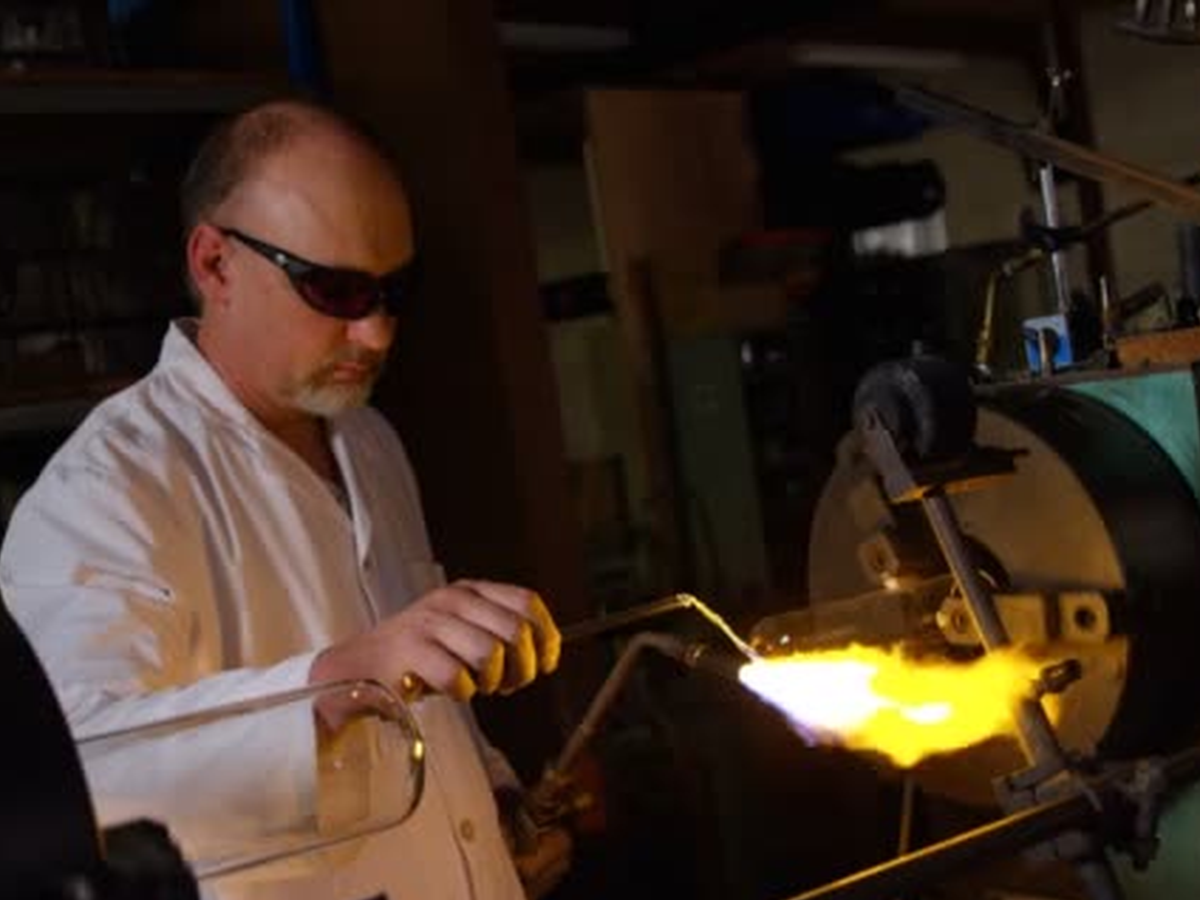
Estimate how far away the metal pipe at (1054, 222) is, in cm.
128.8
